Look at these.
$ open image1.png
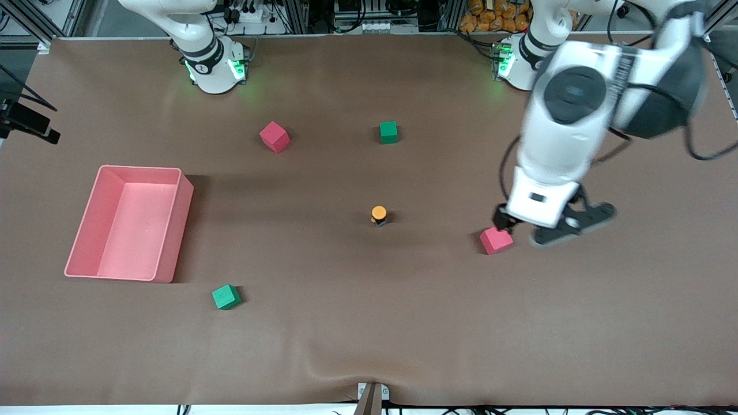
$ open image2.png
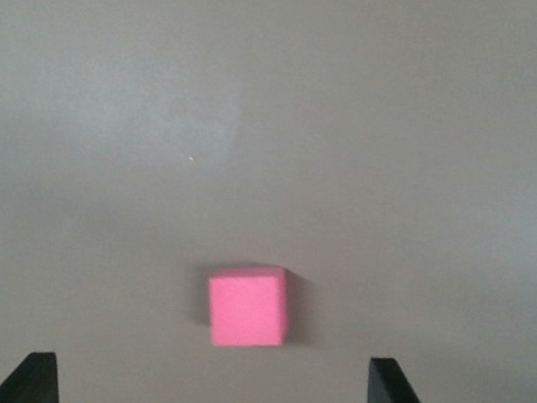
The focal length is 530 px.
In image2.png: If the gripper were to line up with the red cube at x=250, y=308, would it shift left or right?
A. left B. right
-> B. right
